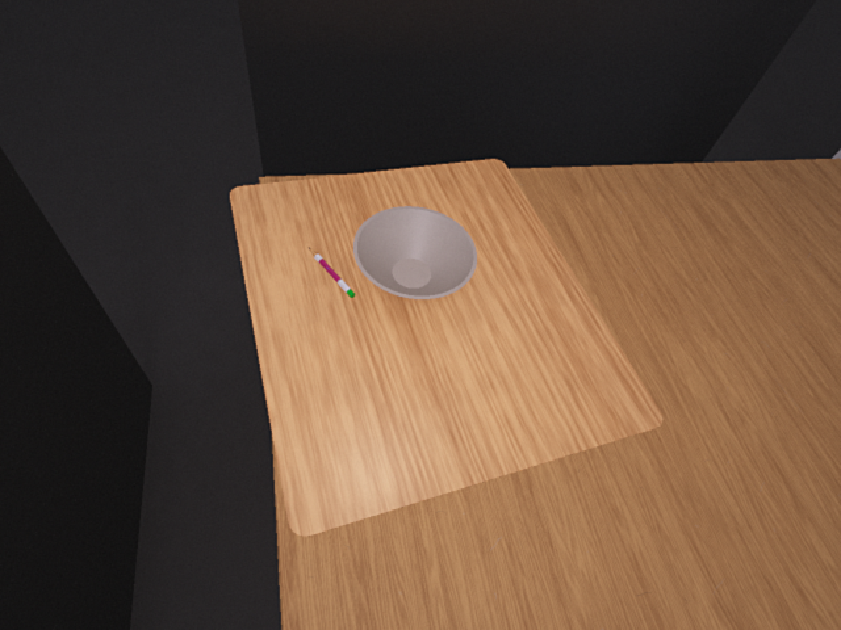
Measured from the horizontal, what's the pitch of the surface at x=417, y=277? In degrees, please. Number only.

0

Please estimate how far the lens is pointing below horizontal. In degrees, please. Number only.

54

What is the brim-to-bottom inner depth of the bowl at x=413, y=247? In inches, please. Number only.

1.8

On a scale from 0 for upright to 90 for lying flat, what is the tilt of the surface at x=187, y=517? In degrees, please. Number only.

90

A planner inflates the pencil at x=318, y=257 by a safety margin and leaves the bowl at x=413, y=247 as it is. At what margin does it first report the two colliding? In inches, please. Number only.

1.3

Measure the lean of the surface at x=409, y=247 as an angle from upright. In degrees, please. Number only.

48

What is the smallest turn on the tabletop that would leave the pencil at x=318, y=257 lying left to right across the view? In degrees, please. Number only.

49

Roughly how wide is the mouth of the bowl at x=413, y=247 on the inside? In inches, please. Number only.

6.0

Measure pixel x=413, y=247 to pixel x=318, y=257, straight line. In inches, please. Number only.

5.1

